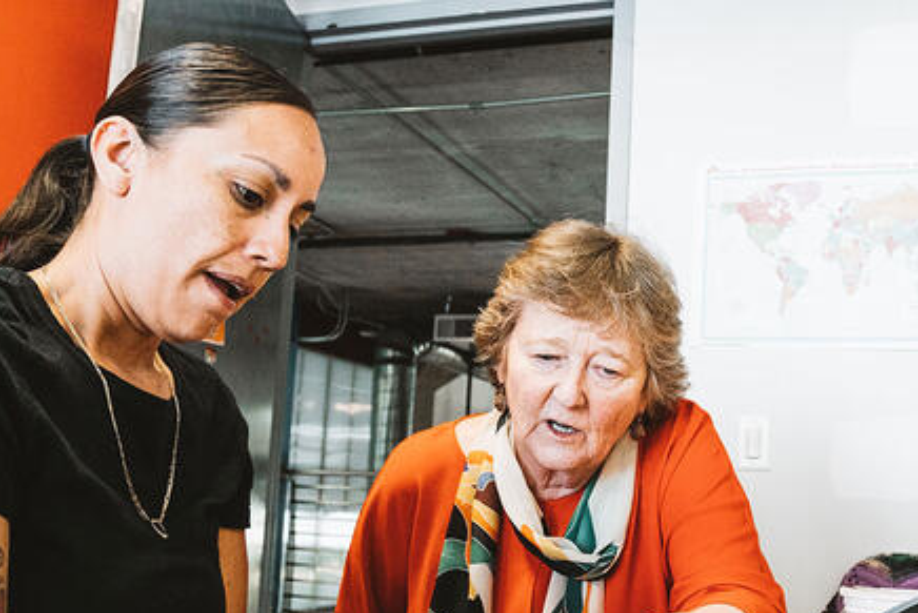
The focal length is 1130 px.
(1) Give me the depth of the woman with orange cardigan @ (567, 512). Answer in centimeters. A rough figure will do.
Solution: 130 cm
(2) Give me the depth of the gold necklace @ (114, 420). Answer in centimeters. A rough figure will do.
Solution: 96 cm
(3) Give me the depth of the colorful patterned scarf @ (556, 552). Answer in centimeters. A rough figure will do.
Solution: 121 cm
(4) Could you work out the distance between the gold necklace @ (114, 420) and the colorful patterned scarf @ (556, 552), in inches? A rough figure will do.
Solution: 20 in
